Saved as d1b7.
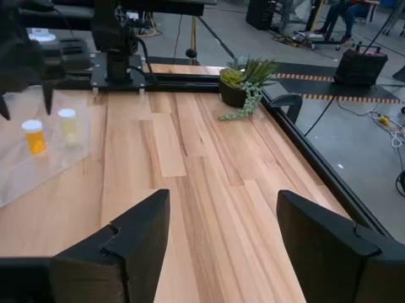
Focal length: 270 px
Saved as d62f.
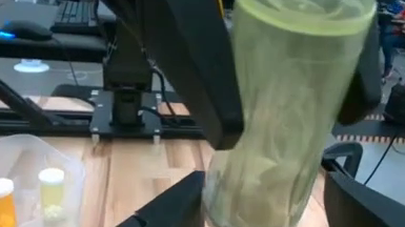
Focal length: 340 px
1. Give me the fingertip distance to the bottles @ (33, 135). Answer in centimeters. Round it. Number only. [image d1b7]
41
